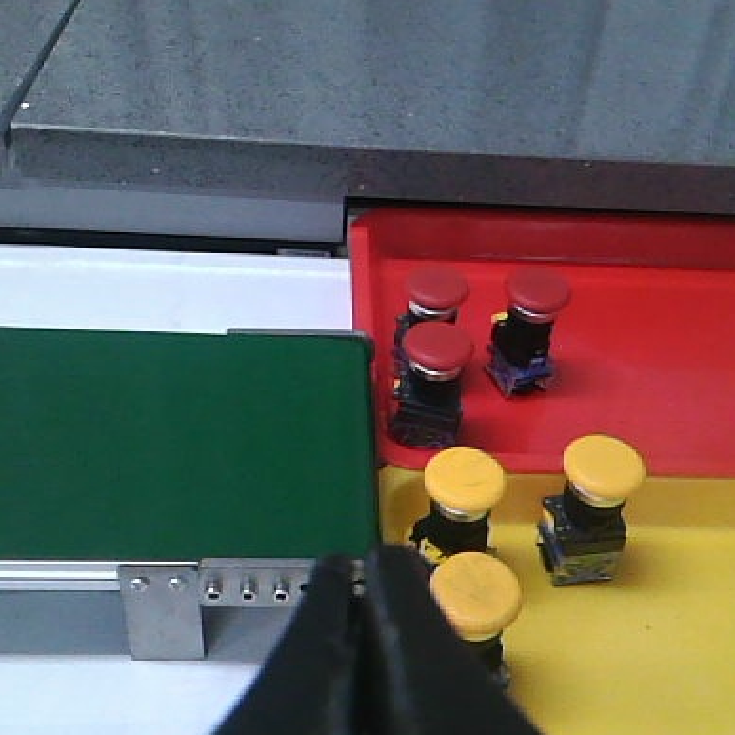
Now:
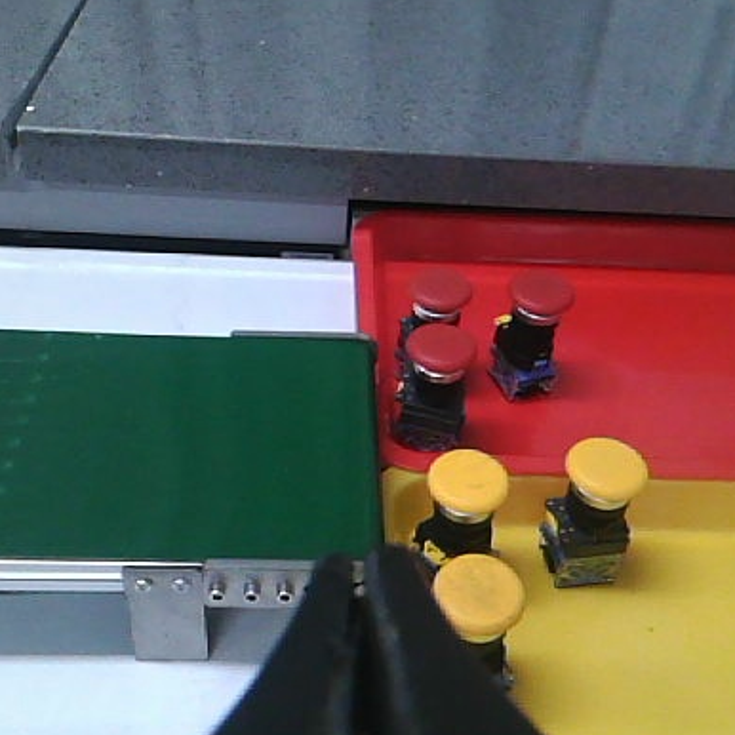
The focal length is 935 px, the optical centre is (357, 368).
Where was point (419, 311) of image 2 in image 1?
[416, 308]
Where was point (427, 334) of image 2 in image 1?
[423, 331]
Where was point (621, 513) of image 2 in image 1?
[618, 510]
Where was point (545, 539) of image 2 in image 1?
[542, 537]
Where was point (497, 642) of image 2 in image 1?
[494, 641]
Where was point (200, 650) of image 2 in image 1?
[197, 649]
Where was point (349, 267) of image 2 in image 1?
[345, 265]
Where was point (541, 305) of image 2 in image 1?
[538, 303]
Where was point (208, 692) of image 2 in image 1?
[206, 691]
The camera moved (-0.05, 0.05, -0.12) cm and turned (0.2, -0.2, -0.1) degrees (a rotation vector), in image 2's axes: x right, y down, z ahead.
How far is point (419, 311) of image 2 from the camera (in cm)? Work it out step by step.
In image 1: (416, 308)
Lens distortion: small
Corrected for the turn = (416, 308) rotated by (-0.2, 0.2, 0.1) degrees = (419, 311)
Disparity in x = 419 - 419 = 0 px, too small to triangulate
Depth by eye ≈ 53.5 cm
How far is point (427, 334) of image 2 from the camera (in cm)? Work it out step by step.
In image 1: (423, 331)
Lens distortion: small
Corrected for the turn = (423, 331) rotated by (-0.2, 0.2, 0.1) degrees = (426, 334)
Disparity in x = 426 - 427 = -1 px, too small to triangulate
Depth by eye ≈ 50.3 cm
